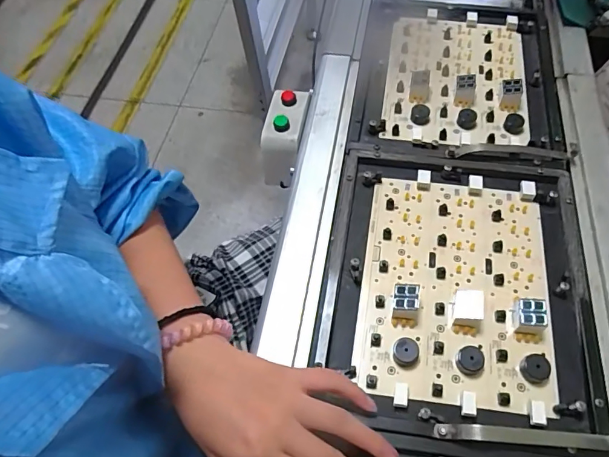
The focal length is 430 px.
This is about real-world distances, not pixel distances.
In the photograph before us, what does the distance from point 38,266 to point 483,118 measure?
43.6cm

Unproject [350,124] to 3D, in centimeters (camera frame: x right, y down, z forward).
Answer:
(5.3, -11.5, 47.6)

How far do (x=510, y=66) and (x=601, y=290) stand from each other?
0.981 feet

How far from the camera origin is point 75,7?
2052mm

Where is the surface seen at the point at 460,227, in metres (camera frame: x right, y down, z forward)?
(0.153, -0.001, 0.402)

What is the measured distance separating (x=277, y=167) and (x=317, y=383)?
0.829ft

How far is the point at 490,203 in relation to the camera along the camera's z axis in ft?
1.36

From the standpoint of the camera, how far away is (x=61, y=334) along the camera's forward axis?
0.26 m

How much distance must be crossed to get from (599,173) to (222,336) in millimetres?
405

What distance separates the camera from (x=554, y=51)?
1.678 feet

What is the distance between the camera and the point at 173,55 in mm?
1670

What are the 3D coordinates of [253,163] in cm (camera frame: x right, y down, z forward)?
(-16.5, -21.8, 147.1)

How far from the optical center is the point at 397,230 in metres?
0.41

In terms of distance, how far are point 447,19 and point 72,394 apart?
1.902 ft

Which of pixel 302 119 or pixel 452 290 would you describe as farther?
pixel 302 119

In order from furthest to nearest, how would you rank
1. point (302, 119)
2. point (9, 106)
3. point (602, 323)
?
1. point (302, 119)
2. point (602, 323)
3. point (9, 106)

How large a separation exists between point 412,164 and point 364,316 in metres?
0.17

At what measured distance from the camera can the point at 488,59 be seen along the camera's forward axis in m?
0.52

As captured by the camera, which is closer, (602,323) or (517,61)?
(602,323)

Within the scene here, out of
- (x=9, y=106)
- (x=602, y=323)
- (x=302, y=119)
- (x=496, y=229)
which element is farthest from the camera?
(x=302, y=119)

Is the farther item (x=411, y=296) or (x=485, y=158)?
(x=485, y=158)

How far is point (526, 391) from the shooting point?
1.058 feet

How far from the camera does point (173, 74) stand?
1674 mm
